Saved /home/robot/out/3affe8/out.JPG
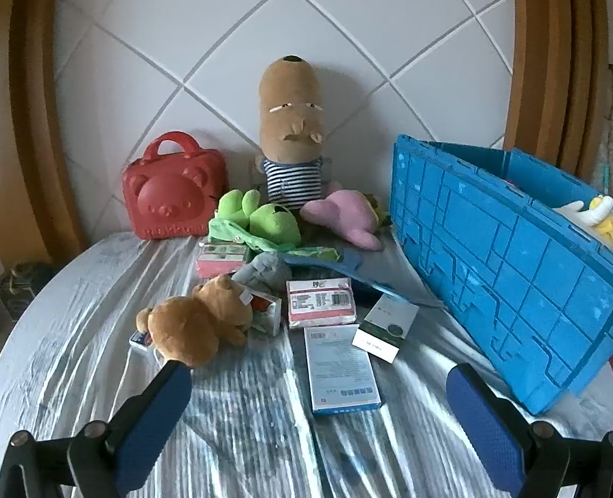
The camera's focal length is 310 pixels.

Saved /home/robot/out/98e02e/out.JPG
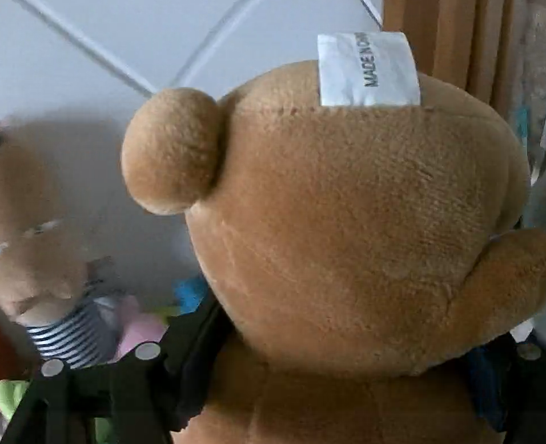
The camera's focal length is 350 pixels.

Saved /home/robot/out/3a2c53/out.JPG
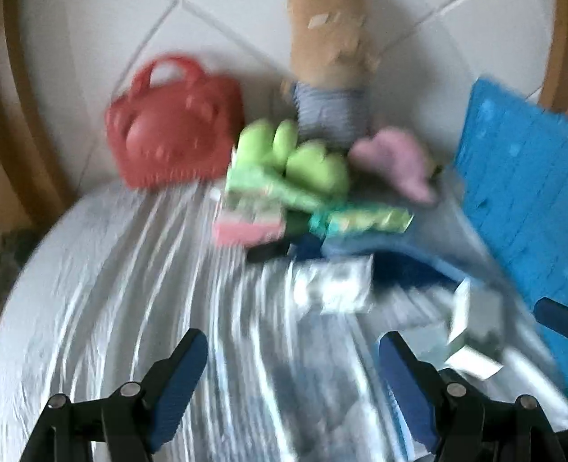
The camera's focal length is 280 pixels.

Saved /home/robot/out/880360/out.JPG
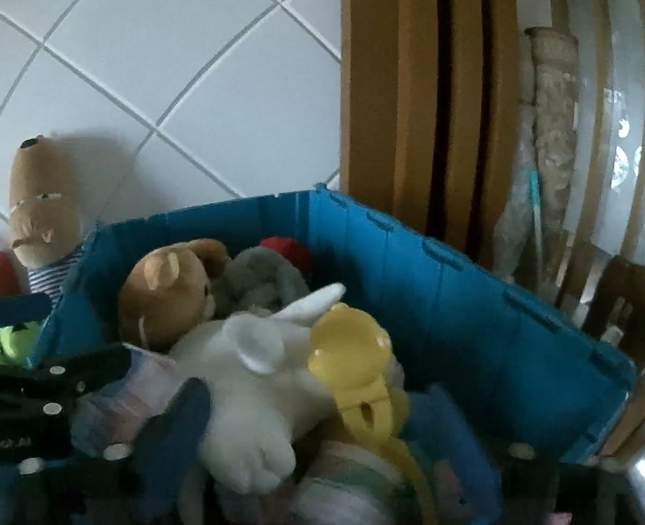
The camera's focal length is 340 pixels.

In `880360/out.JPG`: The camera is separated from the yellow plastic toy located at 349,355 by 0.20 m.
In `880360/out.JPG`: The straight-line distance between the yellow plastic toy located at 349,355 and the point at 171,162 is 0.70 m.
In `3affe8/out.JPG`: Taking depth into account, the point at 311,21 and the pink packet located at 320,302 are 0.75 m apart.
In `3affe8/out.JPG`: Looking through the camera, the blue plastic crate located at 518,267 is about 0.34 m away.
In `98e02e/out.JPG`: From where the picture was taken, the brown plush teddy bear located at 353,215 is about 0.06 m away.
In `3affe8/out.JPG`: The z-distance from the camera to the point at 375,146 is 0.91 m.
